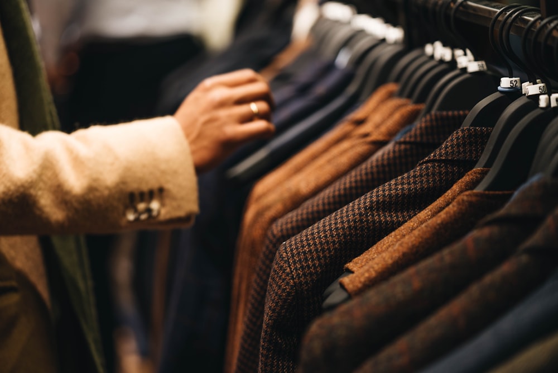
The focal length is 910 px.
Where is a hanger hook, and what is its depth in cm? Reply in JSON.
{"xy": [508, 39], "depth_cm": 107.7}
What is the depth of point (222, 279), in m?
1.580
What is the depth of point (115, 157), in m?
1.215
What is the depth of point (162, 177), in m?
1.248
